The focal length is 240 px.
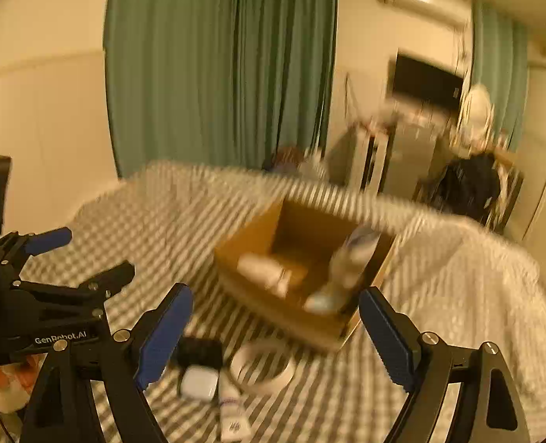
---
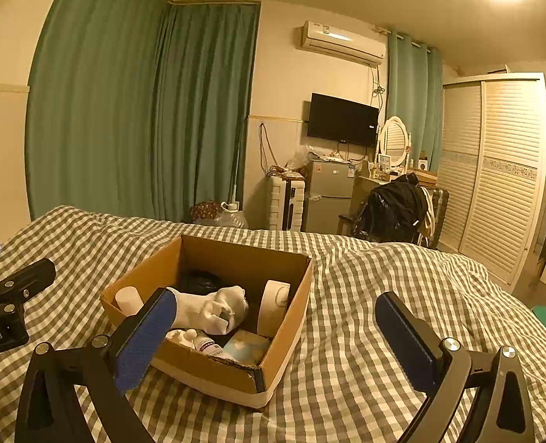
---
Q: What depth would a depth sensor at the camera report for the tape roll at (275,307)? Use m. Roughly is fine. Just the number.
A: 0.3
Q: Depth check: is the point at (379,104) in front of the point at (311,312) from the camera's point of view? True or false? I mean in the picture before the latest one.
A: False.
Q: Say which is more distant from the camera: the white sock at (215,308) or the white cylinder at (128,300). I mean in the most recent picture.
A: white sock
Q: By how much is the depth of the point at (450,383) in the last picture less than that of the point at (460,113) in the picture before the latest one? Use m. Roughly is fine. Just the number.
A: 1.6
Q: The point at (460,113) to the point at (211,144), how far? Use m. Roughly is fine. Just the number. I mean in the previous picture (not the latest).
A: 2.3
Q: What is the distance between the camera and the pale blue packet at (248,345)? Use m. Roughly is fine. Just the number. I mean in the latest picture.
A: 0.3
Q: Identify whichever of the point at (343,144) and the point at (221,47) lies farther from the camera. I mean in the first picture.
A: point at (343,144)
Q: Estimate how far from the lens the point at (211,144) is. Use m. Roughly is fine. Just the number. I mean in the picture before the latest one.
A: 1.8
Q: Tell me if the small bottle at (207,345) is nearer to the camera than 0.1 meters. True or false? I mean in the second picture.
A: False.
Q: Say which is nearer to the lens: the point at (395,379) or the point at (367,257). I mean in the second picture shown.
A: point at (395,379)
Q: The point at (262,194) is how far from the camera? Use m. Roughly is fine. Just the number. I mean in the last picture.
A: 2.3
